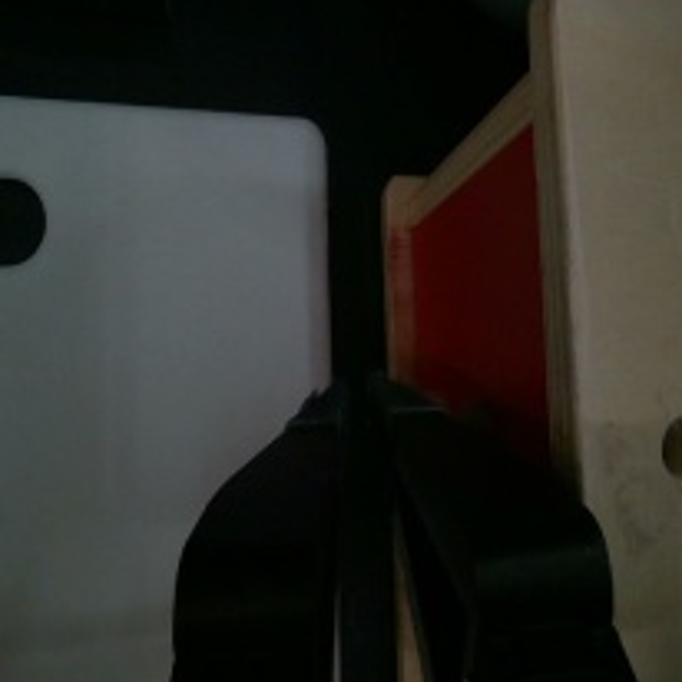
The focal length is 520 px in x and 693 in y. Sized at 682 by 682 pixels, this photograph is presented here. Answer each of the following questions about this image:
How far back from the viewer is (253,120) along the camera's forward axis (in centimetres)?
19.8

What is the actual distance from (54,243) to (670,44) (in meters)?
0.18

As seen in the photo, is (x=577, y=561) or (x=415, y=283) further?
(x=415, y=283)

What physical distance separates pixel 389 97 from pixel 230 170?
0.07m

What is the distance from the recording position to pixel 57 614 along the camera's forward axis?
17.2 cm

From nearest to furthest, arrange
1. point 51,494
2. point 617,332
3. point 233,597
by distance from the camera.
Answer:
point 233,597, point 617,332, point 51,494

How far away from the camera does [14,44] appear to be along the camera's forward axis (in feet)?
0.59

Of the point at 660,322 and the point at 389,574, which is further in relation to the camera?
the point at 389,574

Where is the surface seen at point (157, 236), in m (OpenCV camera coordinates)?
(-0.066, -0.028, 0.187)

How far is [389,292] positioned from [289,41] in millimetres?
85

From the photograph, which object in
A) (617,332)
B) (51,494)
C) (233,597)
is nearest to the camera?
(233,597)

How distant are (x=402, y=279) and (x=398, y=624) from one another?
0.10 m

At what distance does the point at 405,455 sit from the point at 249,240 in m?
0.11

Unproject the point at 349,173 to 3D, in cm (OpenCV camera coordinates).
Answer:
(0.3, -5.0, 20.5)

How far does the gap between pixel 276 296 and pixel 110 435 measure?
69 mm

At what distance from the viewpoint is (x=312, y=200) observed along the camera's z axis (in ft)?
0.66

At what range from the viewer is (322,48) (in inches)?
8.10

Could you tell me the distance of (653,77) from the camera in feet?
0.34

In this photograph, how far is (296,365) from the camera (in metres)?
0.20

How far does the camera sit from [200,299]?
189 mm

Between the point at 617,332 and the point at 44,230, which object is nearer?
the point at 617,332

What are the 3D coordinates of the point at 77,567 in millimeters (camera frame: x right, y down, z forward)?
(-89, 57, 175)

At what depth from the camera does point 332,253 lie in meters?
0.20
